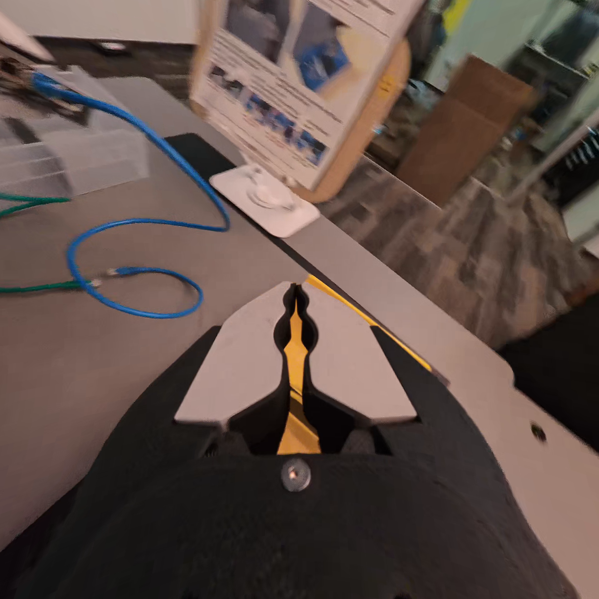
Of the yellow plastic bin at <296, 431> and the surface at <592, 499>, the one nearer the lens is the yellow plastic bin at <296, 431>.
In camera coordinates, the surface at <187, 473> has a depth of 2.0in.
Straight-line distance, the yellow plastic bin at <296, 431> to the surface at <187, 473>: 13.0in.
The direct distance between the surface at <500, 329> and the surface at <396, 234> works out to 39.1in.
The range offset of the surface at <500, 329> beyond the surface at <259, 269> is 49.8in.
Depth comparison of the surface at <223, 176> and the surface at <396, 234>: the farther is the surface at <396, 234>.
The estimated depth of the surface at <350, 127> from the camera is 14.4in.
